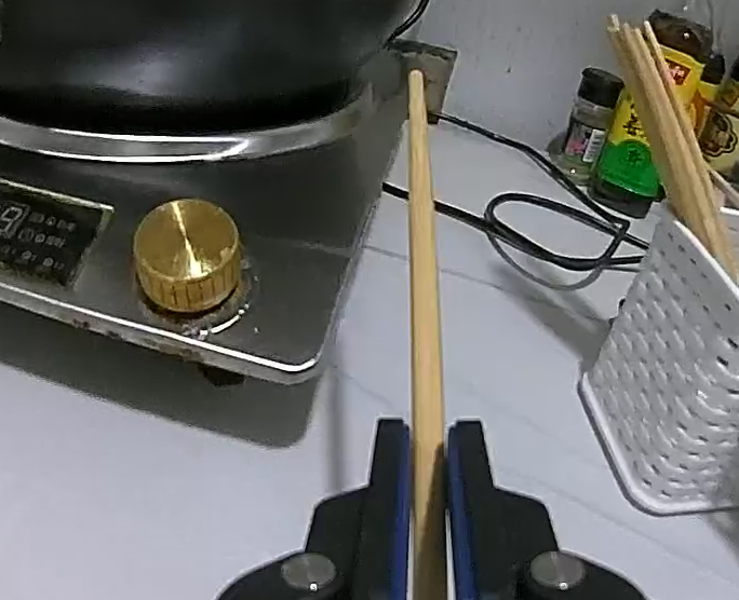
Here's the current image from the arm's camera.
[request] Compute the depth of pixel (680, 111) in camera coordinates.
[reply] 10.3 inches
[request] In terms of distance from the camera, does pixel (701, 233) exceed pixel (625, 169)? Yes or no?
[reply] No
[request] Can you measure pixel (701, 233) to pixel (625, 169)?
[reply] 11.7 inches
